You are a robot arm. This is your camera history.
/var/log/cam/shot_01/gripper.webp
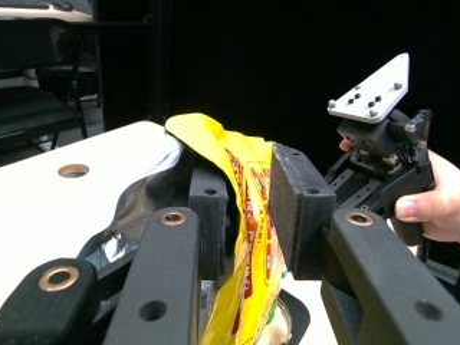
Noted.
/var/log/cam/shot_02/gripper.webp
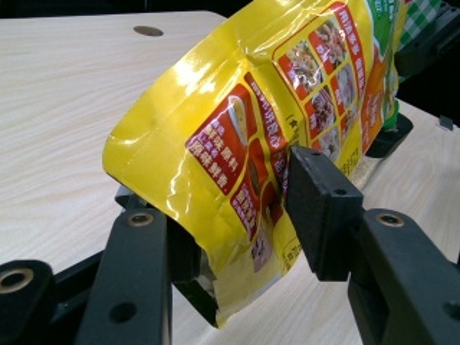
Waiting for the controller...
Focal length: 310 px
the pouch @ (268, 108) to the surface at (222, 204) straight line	3 cm
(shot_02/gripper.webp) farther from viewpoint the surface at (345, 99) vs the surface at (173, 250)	the surface at (345, 99)
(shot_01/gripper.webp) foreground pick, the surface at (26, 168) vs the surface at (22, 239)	the surface at (22, 239)
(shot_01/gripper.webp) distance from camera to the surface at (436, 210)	26 cm
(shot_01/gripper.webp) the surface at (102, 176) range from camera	51 cm
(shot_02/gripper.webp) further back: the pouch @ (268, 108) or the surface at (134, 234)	the pouch @ (268, 108)
